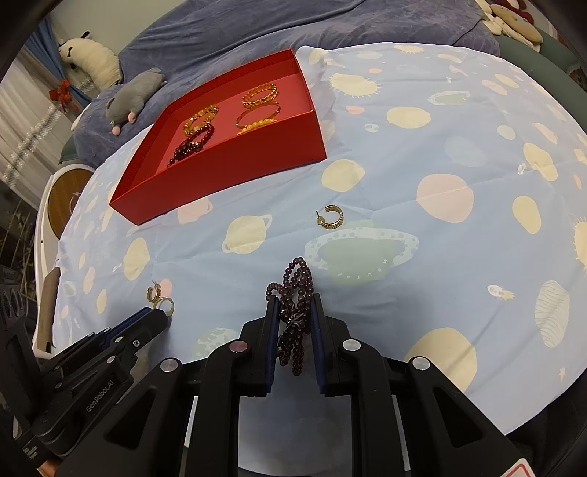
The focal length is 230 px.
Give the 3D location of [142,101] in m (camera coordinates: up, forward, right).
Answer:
(0.728, 0.769, -0.761)

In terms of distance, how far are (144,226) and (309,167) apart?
20.1cm

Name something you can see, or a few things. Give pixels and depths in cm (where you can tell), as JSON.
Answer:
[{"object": "dark purple bead bracelet", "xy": [295, 294]}, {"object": "red box", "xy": [220, 173], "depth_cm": 18.3}, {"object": "round wooden stool", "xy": [66, 198]}]

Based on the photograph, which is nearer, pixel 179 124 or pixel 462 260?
pixel 462 260

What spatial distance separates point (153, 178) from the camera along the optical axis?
17.4 cm

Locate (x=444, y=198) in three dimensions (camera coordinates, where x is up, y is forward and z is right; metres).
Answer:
(0.034, 0.134, 0.107)

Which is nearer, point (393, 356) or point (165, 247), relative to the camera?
point (393, 356)

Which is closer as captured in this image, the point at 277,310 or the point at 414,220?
the point at 277,310

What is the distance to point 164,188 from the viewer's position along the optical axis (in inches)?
7.41

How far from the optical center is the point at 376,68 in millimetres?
243

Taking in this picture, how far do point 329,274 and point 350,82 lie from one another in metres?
0.244

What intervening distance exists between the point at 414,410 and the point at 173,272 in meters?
0.197

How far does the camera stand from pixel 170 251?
19.4cm

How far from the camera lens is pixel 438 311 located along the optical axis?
10.7 cm

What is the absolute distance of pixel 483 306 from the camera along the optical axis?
9.7 cm

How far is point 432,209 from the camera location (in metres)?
0.134

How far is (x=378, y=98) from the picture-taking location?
0.204 m

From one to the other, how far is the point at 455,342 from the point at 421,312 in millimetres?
29
